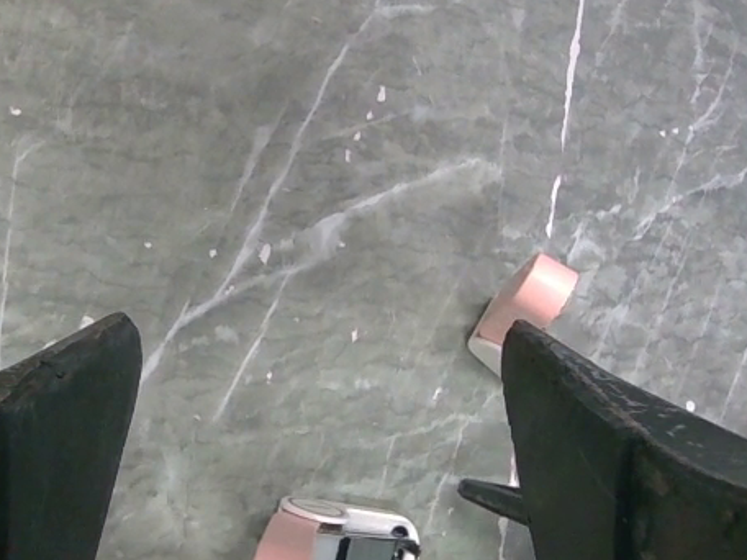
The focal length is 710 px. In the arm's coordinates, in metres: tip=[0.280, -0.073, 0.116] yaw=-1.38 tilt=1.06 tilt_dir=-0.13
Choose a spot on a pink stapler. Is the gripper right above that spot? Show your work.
Pink stapler: pixel (534, 295)
Where the gripper would land: (170, 315)
Offset right in the image: about 0.104 m
Offset up in the image: about 0.008 m
Image right, in the arm's axes = (cos(yaw), sin(yaw)) = (cos(-1.38), sin(-1.38)) = (0.190, -0.982)
Image up, in the arm's axes = (-sin(yaw), cos(yaw)) = (0.982, 0.190)
Move = offset right * image right + offset up * image up = 0.104 * (0.190, -0.982) + 0.008 * (0.982, 0.190) = (0.028, -0.101) m
New position = tip + move = (0.280, -0.073) + (0.028, -0.101) = (0.308, -0.174) m
Distance to move = sqrt(0.028^2 + (-0.101)^2) = 0.105 m
Lined up (within 0.02 m)? 0.105 >= 0.02, so no
